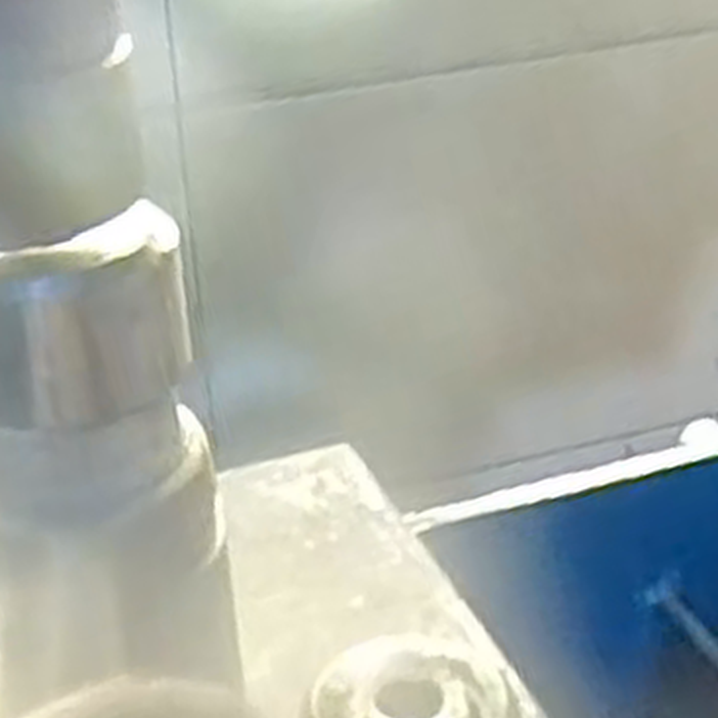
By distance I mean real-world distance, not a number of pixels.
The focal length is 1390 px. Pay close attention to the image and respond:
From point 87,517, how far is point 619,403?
61.7cm

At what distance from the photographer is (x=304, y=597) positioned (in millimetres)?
361

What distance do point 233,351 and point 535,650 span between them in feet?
1.089

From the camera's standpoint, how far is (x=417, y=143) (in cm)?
81.5

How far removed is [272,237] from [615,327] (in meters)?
0.211

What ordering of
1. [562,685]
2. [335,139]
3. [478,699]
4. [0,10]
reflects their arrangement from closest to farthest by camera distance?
[0,10], [478,699], [562,685], [335,139]

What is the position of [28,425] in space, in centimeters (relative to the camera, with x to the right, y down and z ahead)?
(-6.4, 1.3, 26.5)

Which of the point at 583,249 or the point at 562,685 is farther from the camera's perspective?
the point at 583,249

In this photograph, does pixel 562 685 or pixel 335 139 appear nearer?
pixel 562 685

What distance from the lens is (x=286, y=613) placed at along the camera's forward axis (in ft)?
1.165

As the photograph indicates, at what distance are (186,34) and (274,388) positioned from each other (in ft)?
0.709

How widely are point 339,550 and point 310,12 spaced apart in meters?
0.487

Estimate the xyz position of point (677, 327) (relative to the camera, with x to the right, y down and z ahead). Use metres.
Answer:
(0.188, -0.019, 0.827)

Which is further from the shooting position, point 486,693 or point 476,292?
point 476,292

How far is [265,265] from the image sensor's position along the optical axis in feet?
2.720

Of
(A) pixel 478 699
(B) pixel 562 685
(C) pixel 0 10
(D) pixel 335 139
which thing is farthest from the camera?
(D) pixel 335 139

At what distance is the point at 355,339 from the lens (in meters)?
0.849

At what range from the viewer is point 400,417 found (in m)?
0.860

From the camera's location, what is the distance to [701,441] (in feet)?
1.757

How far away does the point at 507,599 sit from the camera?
1.841 ft

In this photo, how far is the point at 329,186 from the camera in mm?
825

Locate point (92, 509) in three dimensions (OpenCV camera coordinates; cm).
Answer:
(-5.1, 2.9, 26.6)

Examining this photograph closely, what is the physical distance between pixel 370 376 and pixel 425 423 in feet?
0.151
